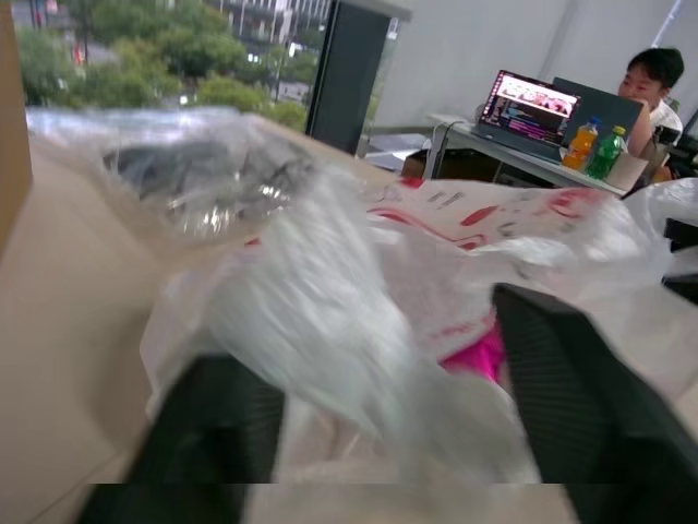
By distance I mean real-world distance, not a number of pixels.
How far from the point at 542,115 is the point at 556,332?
1.640 m

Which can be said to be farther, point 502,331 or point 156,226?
point 156,226

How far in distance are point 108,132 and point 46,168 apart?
5.7cm

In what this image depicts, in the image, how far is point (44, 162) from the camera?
354 mm

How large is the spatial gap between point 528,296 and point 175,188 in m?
0.309

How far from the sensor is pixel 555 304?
0.271 feet

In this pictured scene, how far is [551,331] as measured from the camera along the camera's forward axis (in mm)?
75

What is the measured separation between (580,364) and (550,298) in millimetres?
21

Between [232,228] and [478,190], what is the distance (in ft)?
0.588

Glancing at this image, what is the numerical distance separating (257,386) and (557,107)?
1.672m

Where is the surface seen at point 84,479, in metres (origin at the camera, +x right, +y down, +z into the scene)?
(-0.100, 0.082, 0.160)

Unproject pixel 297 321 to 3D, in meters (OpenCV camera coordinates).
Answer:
(-0.009, 0.010, 0.072)

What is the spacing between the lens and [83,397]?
18.7cm

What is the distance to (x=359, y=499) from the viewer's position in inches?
6.67

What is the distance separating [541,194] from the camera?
22.6cm

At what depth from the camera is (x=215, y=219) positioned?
321 millimetres

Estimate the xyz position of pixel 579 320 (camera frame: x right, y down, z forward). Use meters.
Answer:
(0.041, 0.010, 0.076)

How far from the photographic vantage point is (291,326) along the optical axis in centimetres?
7.1

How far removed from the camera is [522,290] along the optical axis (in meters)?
0.092
